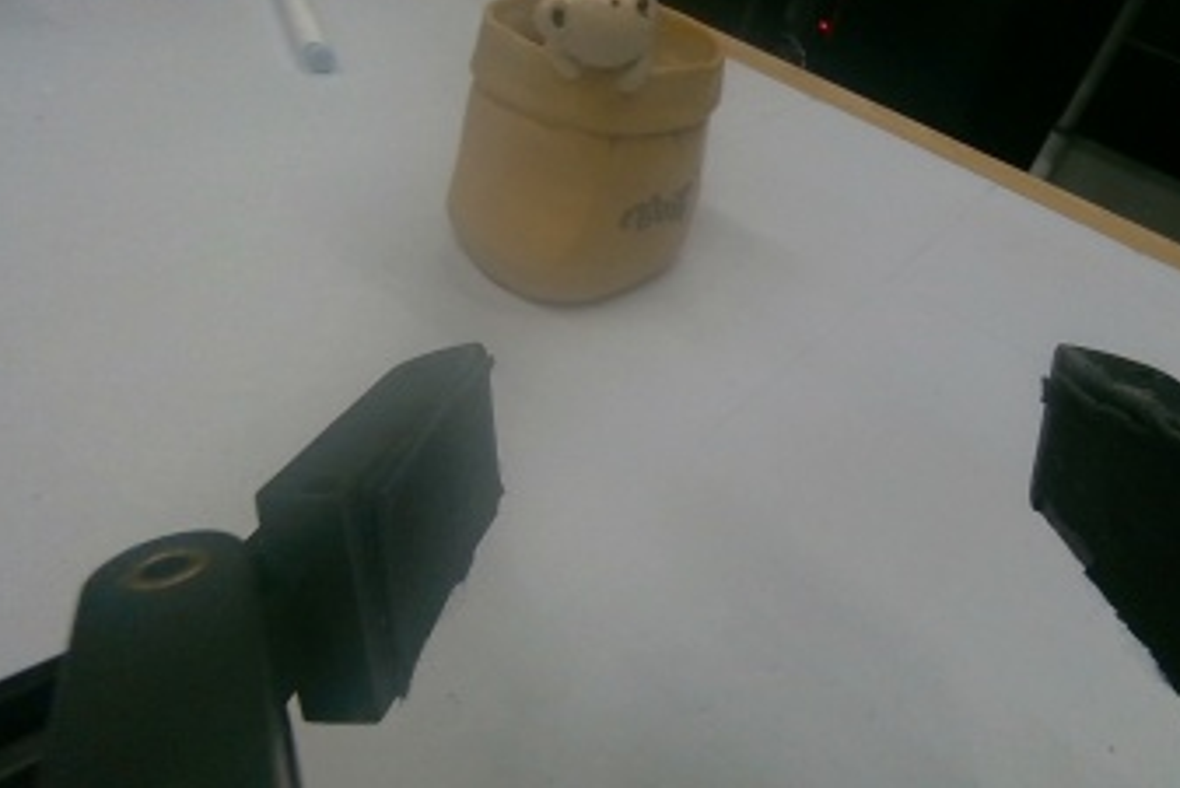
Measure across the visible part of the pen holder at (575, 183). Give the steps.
Real size ≈ 7.2 cm
Opposite edges: (464, 129), (698, 171)
Apparent size = √((698 - 464)² + (171 - 129)²) = 238 px
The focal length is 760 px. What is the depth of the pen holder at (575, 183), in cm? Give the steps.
Distance from the camera = focal length · real size / apparent size = 760 · 7.2 / 238 = 23.0 cm
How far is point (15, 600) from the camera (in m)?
0.143
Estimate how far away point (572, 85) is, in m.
0.198
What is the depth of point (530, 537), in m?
0.180
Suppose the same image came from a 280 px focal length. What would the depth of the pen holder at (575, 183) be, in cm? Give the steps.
Distance from the camera = focal length · real size / apparent size = 280 · 7.2 / 238 = 8.5 cm
